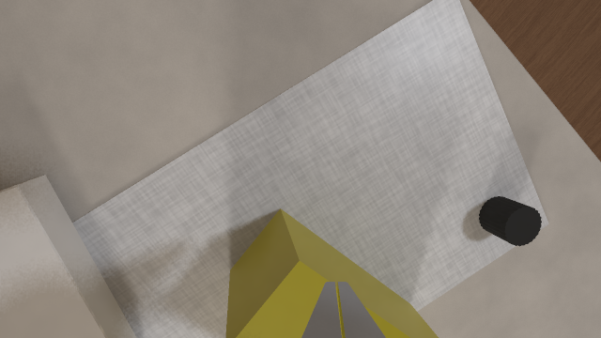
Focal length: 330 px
<question>farther from camera: the cap at x=510, y=221 or the surface at x=85, y=273? Use a full sentence.</question>
<answer>For the cap at x=510, y=221 versus the surface at x=85, y=273, the deeper object is the cap at x=510, y=221.</answer>
<question>What's the range from the camera to the block at x=296, y=282? Answer in a sentence.</question>
<answer>The camera's distance to the block at x=296, y=282 comes out to 16.1 cm.</answer>
<question>how far away is the surface at x=592, y=38 from the camera in this shot
Tell me briefly.</question>
<answer>The surface at x=592, y=38 is at a depth of 130.2 cm.</answer>
<question>what depth is the surface at x=130, y=26 at
Use a full sentence.</question>
<answer>From the viewpoint of this photo, the surface at x=130, y=26 is 19.9 cm away.</answer>
<question>How far is the surface at x=275, y=73 from where the picture was taken? Use a full sentence.</question>
<answer>From where the picture was taken, the surface at x=275, y=73 is about 21.9 cm away.</answer>
